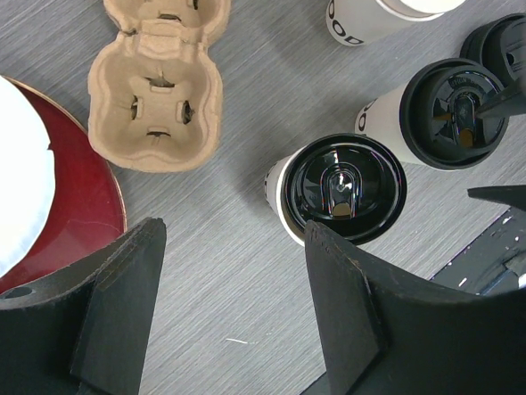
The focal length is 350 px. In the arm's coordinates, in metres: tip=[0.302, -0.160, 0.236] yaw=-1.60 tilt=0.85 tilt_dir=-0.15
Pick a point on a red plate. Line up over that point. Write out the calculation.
Red plate: at (86, 217)
Where the gripper would land: (208, 194)
Gap right in the picture ≈ -0.120 m
Gap up in the picture ≈ -0.021 m
Picture right, in the arm's axes = (cos(yaw), sin(yaw)) = (cos(-1.60), sin(-1.60)) = (-0.029, -1.000)
Picture up, in the arm's axes = (-sin(yaw), cos(yaw)) = (1.000, -0.029)
Move = gap right * picture right + gap up * picture up = -0.120 * (-0.029, -1.000) + (-0.021) * (1.000, -0.029) = (-0.018, 0.121) m
Target = tip + move = (0.302, -0.160) + (-0.018, 0.121) = (0.284, -0.039) m
Distance to move = sqrt((-0.018)^2 + 0.121^2) = 0.122 m
Already lined up (within 0.02 m)? 0.122 >= 0.02, so no
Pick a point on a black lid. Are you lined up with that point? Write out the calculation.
Black lid: at (344, 181)
Where the gripper would land: (208, 194)
Gap right in the picture ≈ 0.100 m
Gap up in the picture ≈ 0.016 m
Picture right, in the arm's axes = (cos(yaw), sin(yaw)) = (cos(-1.60), sin(-1.60)) = (-0.029, -1.000)
Picture up, in the arm's axes = (-sin(yaw), cos(yaw)) = (1.000, -0.029)
Move = gap right * picture right + gap up * picture up = 0.100 * (-0.029, -1.000) + 0.016 * (1.000, -0.029) = (0.013, -0.100) m
Target = tip + move = (0.302, -0.160) + (0.013, -0.100) = (0.315, -0.260) m
Distance to move = sqrt(0.013^2 + (-0.100)^2) = 0.101 m
Lined up (within 0.02 m)? 0.101 >= 0.02, so no
